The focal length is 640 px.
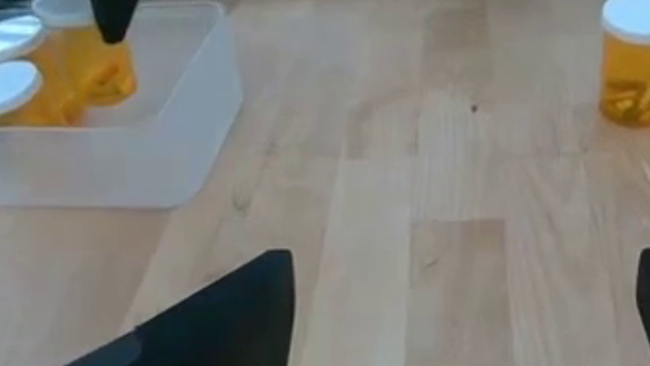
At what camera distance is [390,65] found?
1.429 feet

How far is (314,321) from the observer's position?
0.989 feet

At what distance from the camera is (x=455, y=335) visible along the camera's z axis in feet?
0.915

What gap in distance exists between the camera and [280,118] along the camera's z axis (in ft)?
1.371

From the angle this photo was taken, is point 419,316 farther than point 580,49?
No

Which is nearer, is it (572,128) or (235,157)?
(572,128)

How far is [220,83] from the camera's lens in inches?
15.81

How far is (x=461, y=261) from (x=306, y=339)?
83 millimetres

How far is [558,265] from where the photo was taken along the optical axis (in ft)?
0.958

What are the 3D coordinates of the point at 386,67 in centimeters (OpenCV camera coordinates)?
(4.4, -8.0, 43.7)

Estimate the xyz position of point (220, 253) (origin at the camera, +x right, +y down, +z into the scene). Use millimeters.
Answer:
(-54, 37, 345)

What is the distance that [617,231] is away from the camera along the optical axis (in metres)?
0.297

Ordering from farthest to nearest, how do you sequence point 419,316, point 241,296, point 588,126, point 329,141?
point 329,141
point 588,126
point 419,316
point 241,296

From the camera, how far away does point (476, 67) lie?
41.6cm

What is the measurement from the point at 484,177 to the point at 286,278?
0.853 feet

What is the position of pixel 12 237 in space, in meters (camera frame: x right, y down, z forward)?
(-0.176, 0.031, 0.389)

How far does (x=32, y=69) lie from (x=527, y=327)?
307 millimetres

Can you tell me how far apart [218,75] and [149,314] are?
5.88 inches

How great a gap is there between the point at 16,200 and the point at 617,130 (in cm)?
35.5

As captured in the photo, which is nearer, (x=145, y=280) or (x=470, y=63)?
(x=145, y=280)

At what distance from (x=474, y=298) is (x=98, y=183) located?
0.216 meters

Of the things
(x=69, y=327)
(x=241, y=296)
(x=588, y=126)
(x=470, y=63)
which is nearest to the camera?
(x=241, y=296)

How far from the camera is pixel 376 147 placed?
378mm
